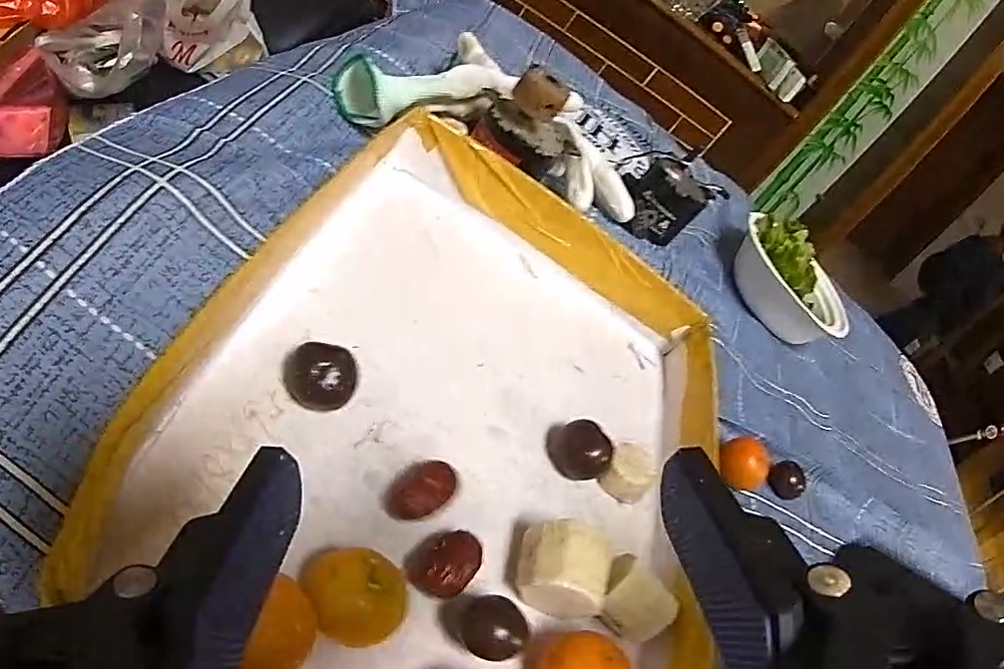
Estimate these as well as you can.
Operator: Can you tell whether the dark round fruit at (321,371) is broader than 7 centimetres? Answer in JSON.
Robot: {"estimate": false}
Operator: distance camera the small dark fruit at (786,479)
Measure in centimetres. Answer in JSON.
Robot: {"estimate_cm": 36}
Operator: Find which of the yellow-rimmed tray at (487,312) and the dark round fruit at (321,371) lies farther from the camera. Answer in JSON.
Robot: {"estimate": "yellow-rimmed tray"}
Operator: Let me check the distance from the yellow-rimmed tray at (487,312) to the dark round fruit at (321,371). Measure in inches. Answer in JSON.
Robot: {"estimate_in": 5}
